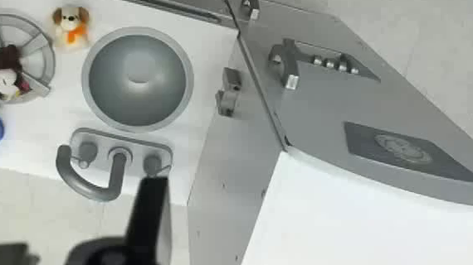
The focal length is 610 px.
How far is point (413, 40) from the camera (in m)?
1.356
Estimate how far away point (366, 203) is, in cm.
53.6
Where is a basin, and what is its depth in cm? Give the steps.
Location: (137, 79)
Endpoints: (83, 79), (189, 79)
Size in pixels = 189 − 83 = 106 px
Real size ≈ 15.4 cm
Distance from the camera = focal length × real size / size in pixels = 610 × 15.4 / 106 = 88.6 cm
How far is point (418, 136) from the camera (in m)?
0.649
